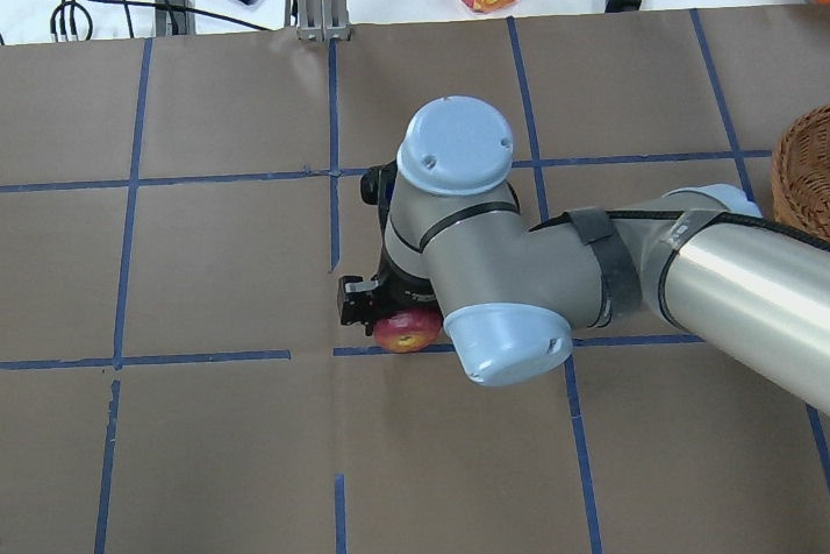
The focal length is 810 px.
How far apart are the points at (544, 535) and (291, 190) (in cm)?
49.1
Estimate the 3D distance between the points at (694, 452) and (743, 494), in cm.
5.9
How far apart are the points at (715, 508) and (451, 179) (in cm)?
47.3
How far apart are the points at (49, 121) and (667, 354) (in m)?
0.797
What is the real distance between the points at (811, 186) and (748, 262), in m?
0.576
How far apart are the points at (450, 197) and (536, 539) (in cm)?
39.0
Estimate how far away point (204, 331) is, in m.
0.903
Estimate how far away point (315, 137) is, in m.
1.003
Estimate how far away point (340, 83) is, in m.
1.038
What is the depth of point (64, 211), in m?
0.986
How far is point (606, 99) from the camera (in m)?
1.001
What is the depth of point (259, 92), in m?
1.041
